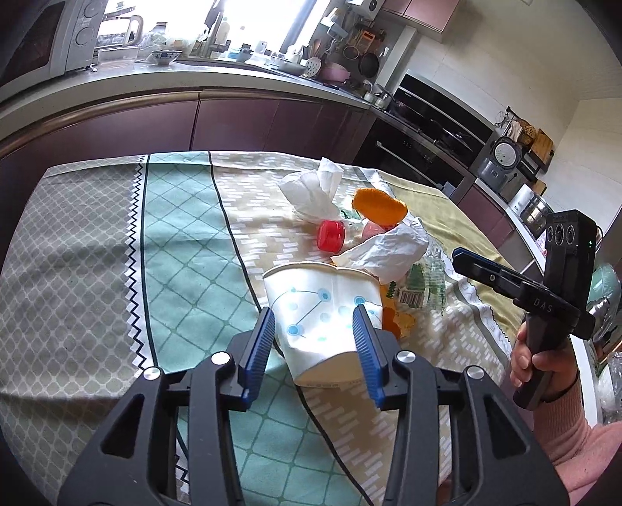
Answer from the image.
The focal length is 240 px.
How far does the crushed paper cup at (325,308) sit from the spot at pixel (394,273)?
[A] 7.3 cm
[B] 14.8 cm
A
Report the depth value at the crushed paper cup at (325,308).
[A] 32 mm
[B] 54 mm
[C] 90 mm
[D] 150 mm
D
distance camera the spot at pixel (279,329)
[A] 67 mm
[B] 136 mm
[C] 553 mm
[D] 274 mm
B
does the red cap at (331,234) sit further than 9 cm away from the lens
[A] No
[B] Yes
B
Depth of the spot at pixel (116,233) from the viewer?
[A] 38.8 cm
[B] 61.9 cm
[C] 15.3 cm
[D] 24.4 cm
C
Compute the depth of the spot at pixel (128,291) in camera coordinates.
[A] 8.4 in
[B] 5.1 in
B
